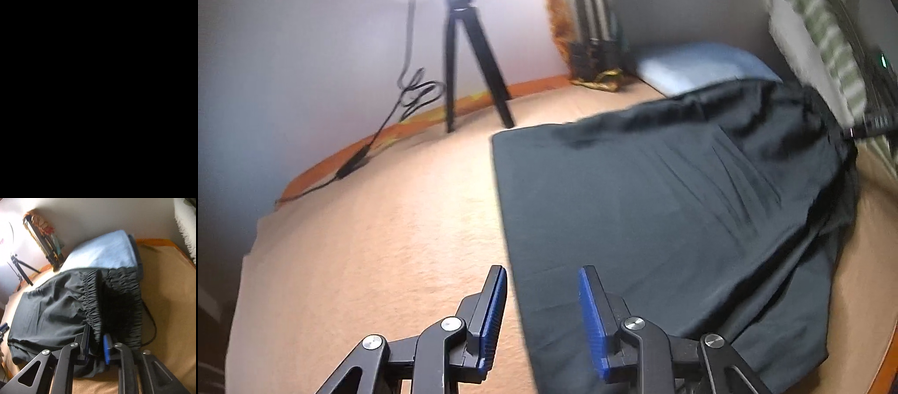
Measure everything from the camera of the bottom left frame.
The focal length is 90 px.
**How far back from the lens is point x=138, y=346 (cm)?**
Roughly 9.7 cm from the viewpoint.

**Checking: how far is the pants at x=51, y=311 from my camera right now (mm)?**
Somewhere near 190 mm.

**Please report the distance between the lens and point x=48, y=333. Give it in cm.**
Maybe 17.8 cm.

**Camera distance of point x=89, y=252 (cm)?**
About 26.1 cm.

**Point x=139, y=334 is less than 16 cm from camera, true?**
yes

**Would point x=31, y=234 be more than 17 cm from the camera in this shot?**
yes

